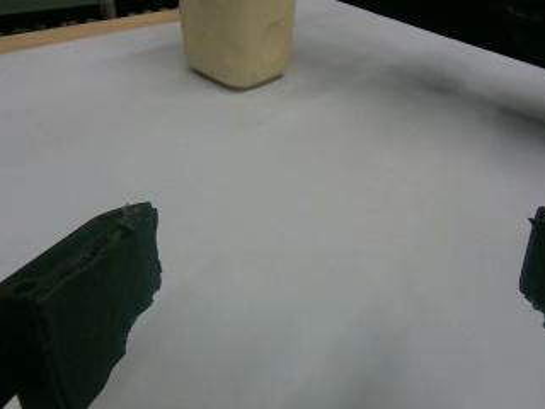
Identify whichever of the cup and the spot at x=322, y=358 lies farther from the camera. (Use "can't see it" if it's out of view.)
cup

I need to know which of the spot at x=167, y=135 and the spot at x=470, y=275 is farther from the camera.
spot at x=167, y=135

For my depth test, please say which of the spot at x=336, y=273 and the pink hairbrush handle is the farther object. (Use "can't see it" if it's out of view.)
can't see it

